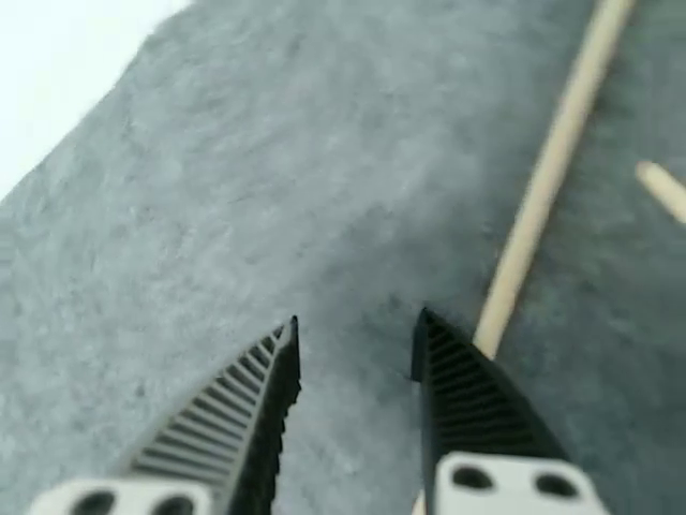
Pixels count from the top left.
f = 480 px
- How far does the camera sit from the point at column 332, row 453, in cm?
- 14 cm.
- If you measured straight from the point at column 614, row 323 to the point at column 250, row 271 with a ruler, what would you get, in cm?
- 10 cm.
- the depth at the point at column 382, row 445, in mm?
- 134 mm.
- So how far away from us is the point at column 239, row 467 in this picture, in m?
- 0.08 m.
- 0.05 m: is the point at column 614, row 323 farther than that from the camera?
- Yep.
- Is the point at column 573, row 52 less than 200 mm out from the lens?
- Yep.
